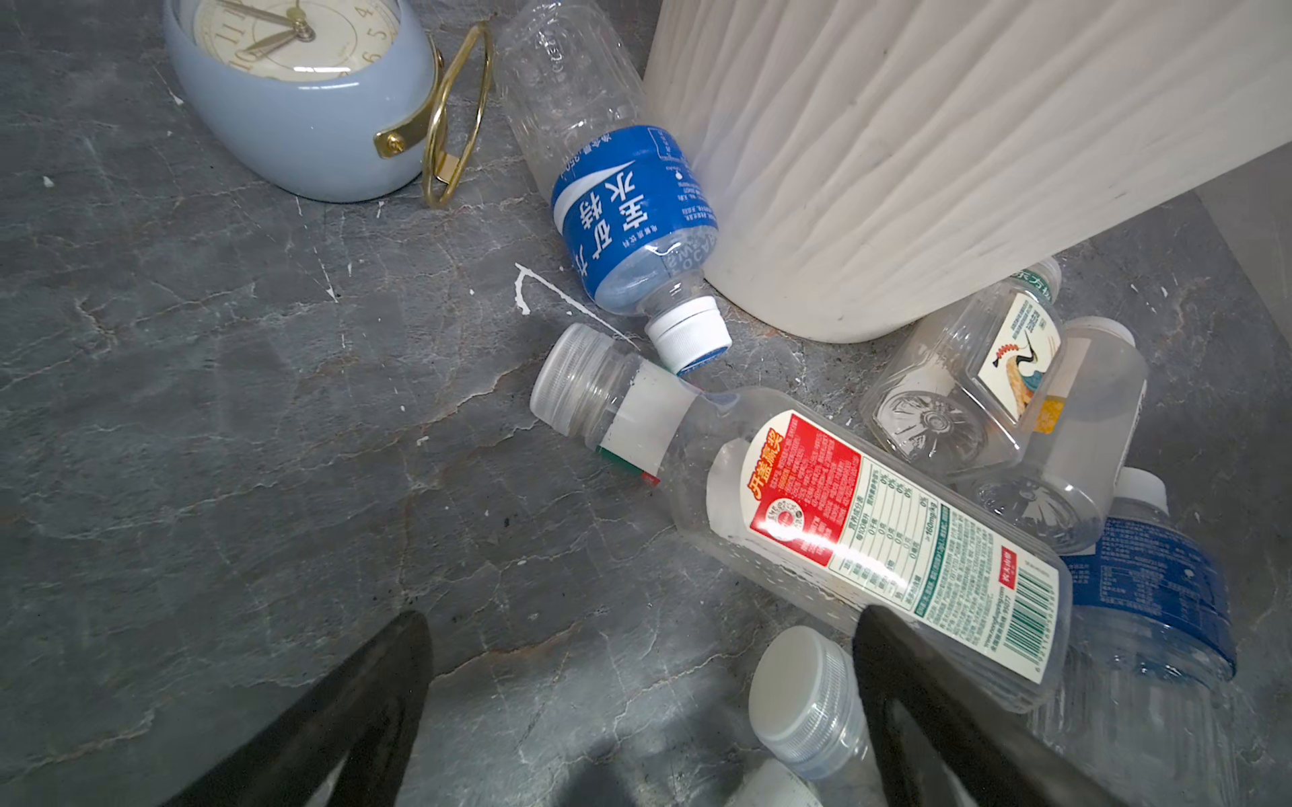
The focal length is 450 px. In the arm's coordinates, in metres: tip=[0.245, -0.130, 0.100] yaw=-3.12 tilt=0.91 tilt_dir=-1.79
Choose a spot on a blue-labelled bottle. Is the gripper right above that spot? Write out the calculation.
Blue-labelled bottle: pixel (634, 220)
Where the gripper would land: (572, 620)
Offset right in the image ~ 0.006 m
Offset up in the image ~ 0.129 m
Image right, in the arm's axes = (cos(yaw), sin(yaw)) = (cos(-3.12), sin(-3.12)) = (-1.000, -0.022)
Image up, in the arm's axes = (-sin(yaw), cos(yaw)) = (0.022, -1.000)
Move = offset right * image right + offset up * image up = 0.006 * (-1.000, -0.022) + 0.129 * (0.022, -1.000) = (-0.003, -0.129) m
Goal = tip + move = (0.245, -0.130) + (-0.003, -0.129) = (0.242, -0.259) m
Distance to move = sqrt((-0.003)**2 + (-0.129)**2) = 0.129 m
Lined up (within 0.02 m)? 0.129 >= 0.02, so no
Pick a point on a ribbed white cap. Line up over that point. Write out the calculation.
Ribbed white cap: pixel (688, 334)
Where the gripper would land: (572, 620)
Offset right in the image ~ 0.033 m
Offset up in the image ~ 0.097 m
Image right, in the arm's axes = (cos(yaw), sin(yaw)) = (cos(-3.12), sin(-3.12)) = (-1.000, -0.022)
Image up, in the arm's axes = (-sin(yaw), cos(yaw)) = (0.022, -1.000)
Move = offset right * image right + offset up * image up = 0.033 * (-1.000, -0.022) + 0.097 * (0.022, -1.000) = (-0.031, -0.098) m
Goal = tip + move = (0.245, -0.130) + (-0.031, -0.098) = (0.214, -0.228) m
Distance to move = sqrt((-0.031)**2 + (-0.098)**2) = 0.103 m
Lined up before the move (within 0.02 m)? 0.103 >= 0.02, so no
